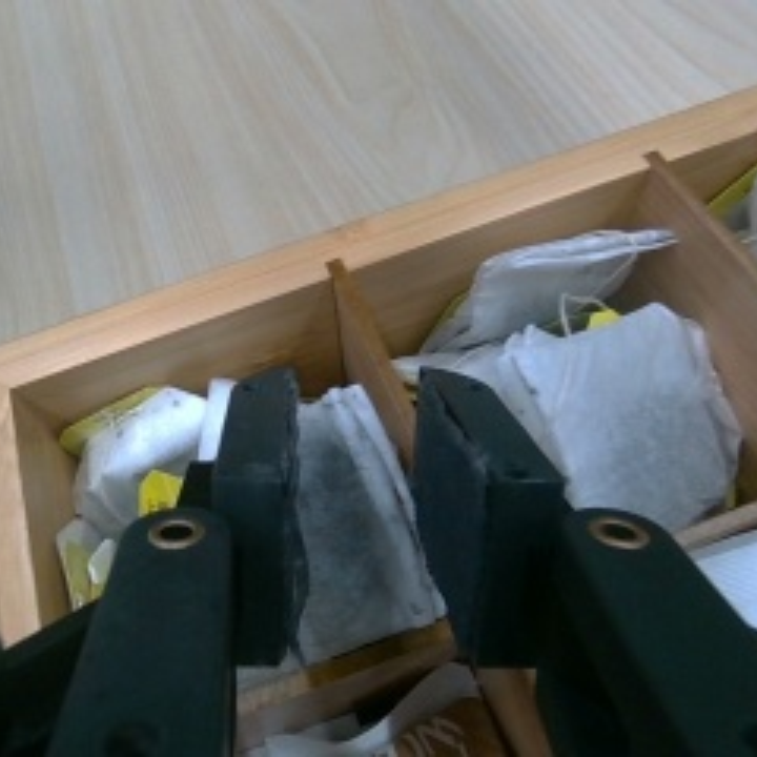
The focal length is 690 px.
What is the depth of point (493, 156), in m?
0.246
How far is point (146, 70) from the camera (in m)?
0.297
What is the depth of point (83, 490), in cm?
14.2
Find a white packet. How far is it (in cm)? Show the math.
Position in the image: (578, 266)
Edges: (445, 319), (667, 230)
Apparent size = sqrt((667 - 445)^2 + (319 - 230)^2) = 239 px
Real size ≈ 4.8 cm
Distance = focal length * real size / apparent size = 690 * 4.8 / 239 = 13.9 cm
